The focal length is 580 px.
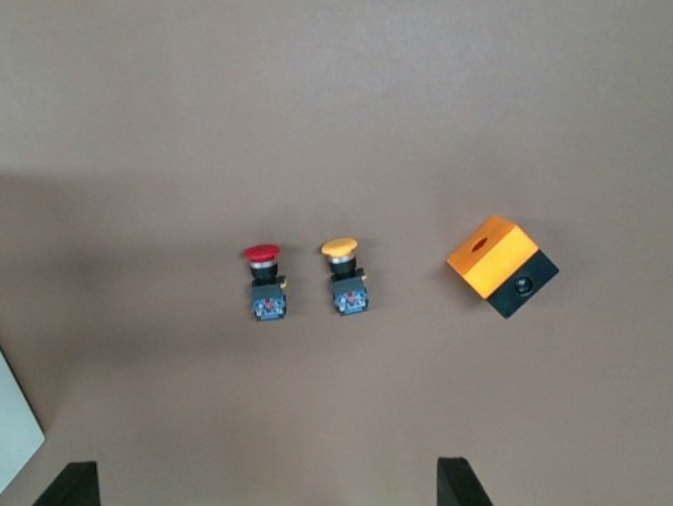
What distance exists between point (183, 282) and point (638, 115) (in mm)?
514

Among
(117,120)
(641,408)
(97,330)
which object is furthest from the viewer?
(641,408)

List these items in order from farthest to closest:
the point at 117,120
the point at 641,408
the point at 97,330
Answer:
the point at 641,408 > the point at 97,330 > the point at 117,120

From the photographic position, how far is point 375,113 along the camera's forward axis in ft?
1.964

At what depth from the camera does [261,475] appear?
27.03 inches

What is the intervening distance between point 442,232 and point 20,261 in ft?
1.531

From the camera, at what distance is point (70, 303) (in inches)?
24.76

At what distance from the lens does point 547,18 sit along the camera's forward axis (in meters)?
0.585

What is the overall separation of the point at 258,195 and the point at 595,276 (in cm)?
38.1

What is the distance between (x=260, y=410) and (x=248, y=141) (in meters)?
0.309

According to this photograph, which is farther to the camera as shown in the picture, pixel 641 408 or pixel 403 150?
pixel 641 408

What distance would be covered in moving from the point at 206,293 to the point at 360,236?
182 millimetres

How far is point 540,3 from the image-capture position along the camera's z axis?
1.909ft

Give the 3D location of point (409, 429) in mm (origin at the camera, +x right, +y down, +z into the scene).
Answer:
(86, 209, 681)

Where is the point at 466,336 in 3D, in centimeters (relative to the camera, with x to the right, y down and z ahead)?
(14.6, 9.4, 65.7)

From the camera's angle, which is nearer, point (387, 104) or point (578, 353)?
point (387, 104)

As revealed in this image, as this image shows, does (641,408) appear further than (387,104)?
Yes

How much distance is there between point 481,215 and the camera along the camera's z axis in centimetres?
62.7

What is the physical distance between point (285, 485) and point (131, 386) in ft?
0.726

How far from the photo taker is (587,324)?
660mm

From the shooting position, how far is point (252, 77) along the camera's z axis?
586mm

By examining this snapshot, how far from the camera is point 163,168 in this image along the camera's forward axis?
0.602m

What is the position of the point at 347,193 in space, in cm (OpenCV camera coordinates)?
(1.1, -6.3, 61.6)
